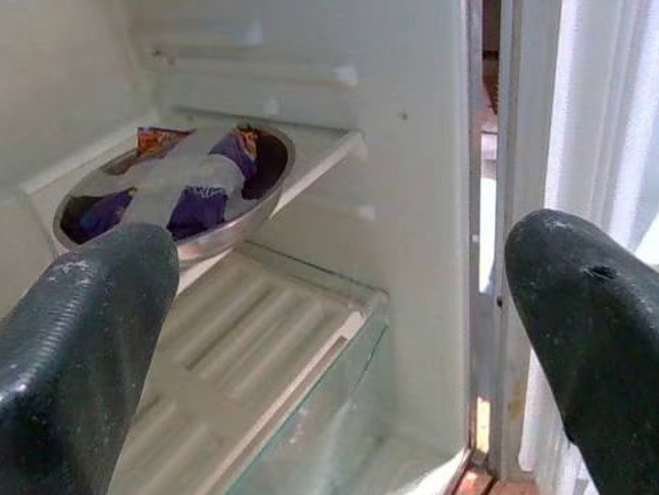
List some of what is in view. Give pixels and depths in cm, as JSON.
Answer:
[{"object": "steel bowl", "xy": [180, 183], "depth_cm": 33.7}]

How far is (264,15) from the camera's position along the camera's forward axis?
41.4 cm

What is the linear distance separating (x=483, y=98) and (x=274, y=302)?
288mm

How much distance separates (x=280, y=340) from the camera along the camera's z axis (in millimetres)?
510

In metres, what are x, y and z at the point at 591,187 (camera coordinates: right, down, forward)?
(0.143, -0.033, 0.300)

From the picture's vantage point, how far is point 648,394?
0.221ft

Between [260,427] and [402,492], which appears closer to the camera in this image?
[260,427]

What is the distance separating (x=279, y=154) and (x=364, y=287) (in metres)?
0.21

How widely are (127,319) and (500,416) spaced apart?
1.860 feet

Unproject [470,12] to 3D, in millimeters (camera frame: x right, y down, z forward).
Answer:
(88, -147, 335)

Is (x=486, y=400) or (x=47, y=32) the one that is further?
(x=486, y=400)

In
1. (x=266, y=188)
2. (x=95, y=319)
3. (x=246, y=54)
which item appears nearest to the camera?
(x=95, y=319)

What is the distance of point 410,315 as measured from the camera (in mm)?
544

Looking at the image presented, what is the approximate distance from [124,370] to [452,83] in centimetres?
33.6

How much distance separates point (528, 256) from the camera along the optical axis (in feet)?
0.31

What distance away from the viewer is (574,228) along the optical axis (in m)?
0.09

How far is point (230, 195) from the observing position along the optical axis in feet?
1.13

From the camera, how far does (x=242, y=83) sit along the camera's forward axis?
474 millimetres
